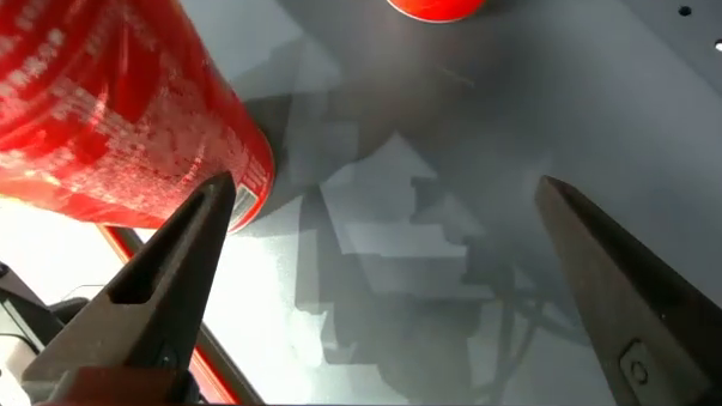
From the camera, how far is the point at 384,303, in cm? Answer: I'd say 20.9 centimetres.
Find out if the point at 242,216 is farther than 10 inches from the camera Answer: no
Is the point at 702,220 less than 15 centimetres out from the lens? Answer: no
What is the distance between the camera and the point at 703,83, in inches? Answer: 10.1 inches from the camera.
